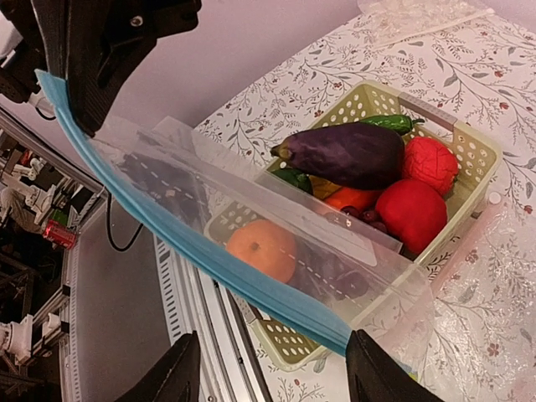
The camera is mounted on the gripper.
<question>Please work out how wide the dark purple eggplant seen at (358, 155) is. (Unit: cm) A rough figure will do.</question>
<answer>6</answer>
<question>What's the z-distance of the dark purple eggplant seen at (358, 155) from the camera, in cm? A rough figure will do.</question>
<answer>27</answer>
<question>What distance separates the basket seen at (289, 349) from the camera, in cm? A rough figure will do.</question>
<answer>24</answer>
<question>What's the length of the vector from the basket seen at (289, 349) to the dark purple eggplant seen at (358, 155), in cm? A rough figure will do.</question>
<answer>20</answer>
